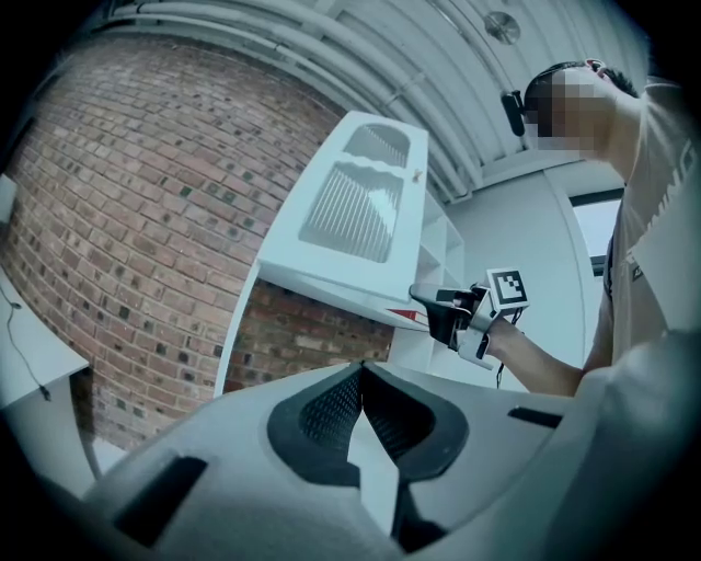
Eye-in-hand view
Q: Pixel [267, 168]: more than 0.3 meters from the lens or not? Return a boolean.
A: true
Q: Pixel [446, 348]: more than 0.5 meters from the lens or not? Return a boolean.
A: true
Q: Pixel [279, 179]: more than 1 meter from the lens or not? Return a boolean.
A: false
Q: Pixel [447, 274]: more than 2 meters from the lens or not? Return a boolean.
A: false
